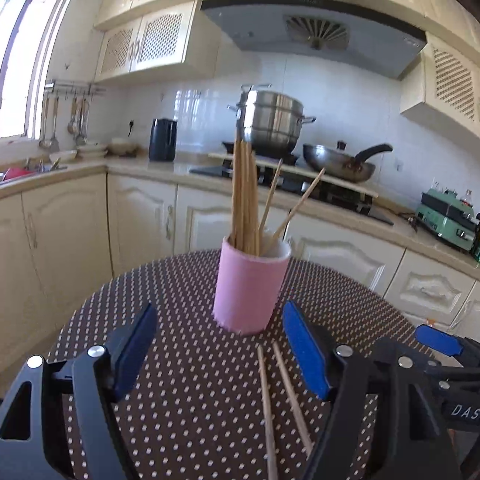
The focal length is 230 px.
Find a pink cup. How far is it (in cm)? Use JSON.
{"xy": [248, 280], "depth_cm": 23.4}
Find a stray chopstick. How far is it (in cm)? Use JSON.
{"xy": [275, 237], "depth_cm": 27.9}
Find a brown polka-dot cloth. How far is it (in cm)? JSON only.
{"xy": [191, 419], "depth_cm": 16.2}
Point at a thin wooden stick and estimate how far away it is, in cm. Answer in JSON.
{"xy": [297, 414], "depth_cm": 16.9}
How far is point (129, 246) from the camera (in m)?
1.014
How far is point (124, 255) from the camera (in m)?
1.056
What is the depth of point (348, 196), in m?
0.780
